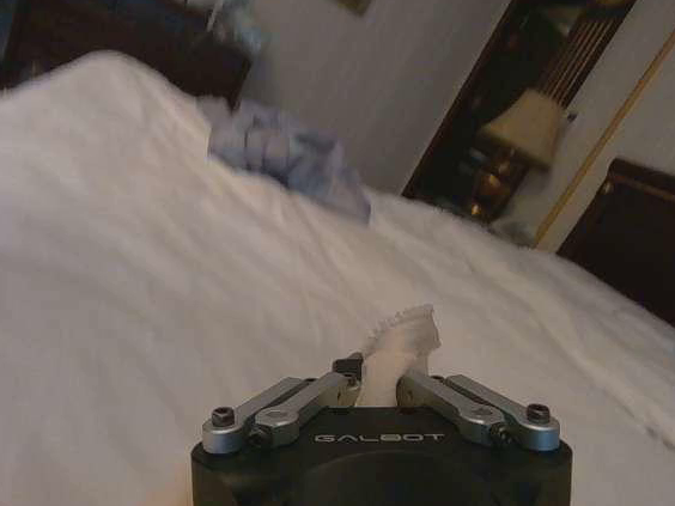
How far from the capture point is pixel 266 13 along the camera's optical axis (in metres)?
3.130

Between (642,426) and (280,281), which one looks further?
(642,426)

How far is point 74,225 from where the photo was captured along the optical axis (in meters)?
0.427

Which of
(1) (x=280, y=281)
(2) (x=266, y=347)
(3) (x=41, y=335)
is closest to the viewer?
(3) (x=41, y=335)

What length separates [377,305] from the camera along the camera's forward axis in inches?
25.74

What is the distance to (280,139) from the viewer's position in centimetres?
101.1

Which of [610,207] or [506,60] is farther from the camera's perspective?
[506,60]

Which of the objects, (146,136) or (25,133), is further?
(146,136)

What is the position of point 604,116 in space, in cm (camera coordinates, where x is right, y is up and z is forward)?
(137.3, 70.0, 240.2)

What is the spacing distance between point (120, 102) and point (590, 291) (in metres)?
1.575

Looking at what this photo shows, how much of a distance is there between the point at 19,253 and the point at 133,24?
8.650 feet

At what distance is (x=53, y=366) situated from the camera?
10.95 inches

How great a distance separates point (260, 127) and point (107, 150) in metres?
0.500

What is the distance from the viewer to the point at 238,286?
19.19 inches

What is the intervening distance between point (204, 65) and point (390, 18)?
56.59 inches

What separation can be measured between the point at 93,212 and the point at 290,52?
3.114m

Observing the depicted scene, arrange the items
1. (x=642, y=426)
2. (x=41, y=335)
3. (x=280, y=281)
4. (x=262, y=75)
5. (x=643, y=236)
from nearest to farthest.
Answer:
(x=41, y=335) → (x=280, y=281) → (x=642, y=426) → (x=643, y=236) → (x=262, y=75)

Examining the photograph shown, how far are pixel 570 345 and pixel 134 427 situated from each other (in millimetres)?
867

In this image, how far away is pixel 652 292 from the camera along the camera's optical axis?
6.080ft

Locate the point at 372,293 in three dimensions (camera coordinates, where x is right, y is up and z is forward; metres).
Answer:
(0.051, -0.058, 0.676)

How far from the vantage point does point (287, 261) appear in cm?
59.3

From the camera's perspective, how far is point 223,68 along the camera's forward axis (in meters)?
2.738

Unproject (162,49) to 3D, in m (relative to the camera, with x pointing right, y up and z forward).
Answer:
(-0.969, 1.127, 2.612)
